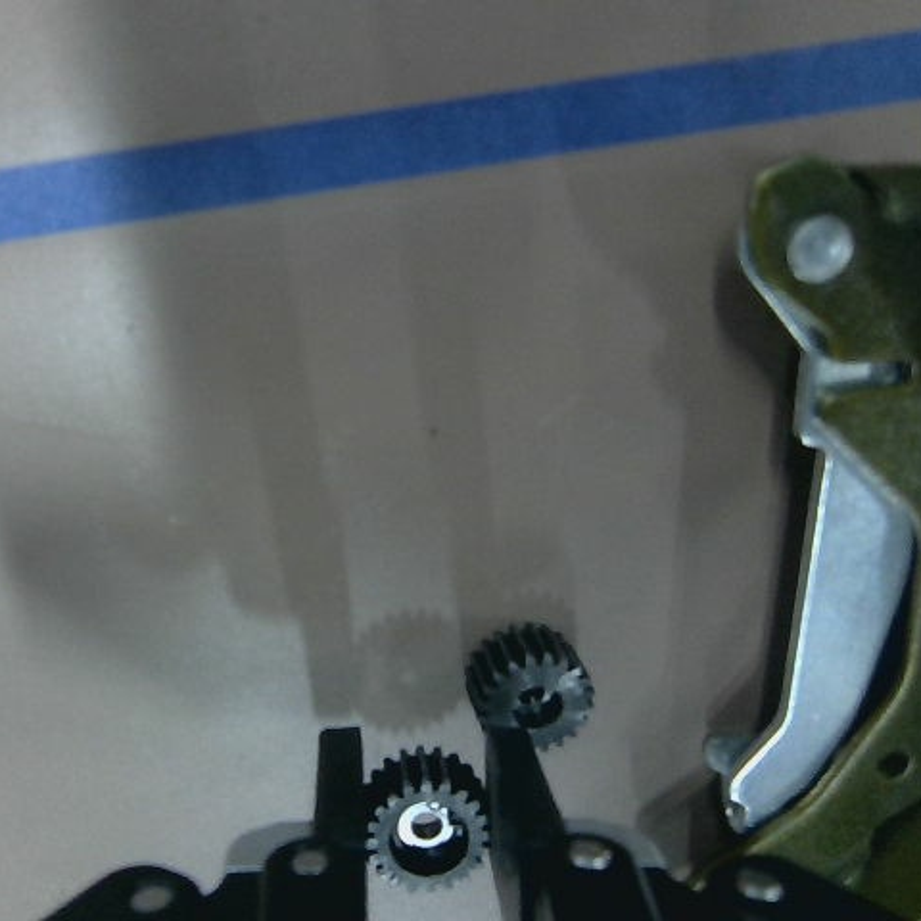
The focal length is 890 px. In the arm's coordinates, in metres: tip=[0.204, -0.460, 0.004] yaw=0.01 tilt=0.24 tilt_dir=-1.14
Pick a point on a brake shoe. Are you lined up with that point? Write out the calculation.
Brake shoe: pixel (866, 578)
Going straight down, the gripper lands at: (423, 783)
Offset right in the image ≈ 0.077 m
Offset up in the image ≈ 0.036 m
Image right, in the arm's axes = (cos(yaw), sin(yaw)) = (cos(0.01), sin(0.01)) = (1.000, 0.010)
Image up, in the arm's axes = (-sin(yaw), cos(yaw)) = (-0.010, 1.000)
Move = offset right × image right + offset up × image up = 0.077 × (1.000, 0.010) + 0.036 × (-0.010, 1.000) = (0.077, 0.037) m
Goal = tip + move = (0.204, -0.460) + (0.077, 0.037) = (0.281, -0.423) m
Length of the move = √(0.077² + 0.037²) = 0.085 m
Lined up (within 0.02 m)? 0.085 ≥ 0.02, so no
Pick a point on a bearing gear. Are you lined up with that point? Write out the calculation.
Bearing gear: pixel (426, 837)
Going straight down, the gripper lands at: (423, 783)
Offset right in the image ≈ -0.002 m
Offset up in the image ≈ -0.002 m
Image right, in the arm's axes = (cos(yaw), sin(yaw)) = (cos(0.01), sin(0.01)) = (1.000, 0.010)
Image up, in the arm's axes = (-sin(yaw), cos(yaw)) = (-0.010, 1.000)
Move = offset right × image right + offset up × image up = -0.002 × (1.000, 0.010) + (-0.002) × (-0.010, 1.000) = (-0.002, -0.002) m
Goal = tip + move = (0.204, -0.460) + (-0.002, -0.002) = (0.202, -0.462) m
Length of the move = √((-0.002)² + (-0.002)²) = 0.003 m
Lined up (within 0.02 m)? 0.003 < 0.02, so yes
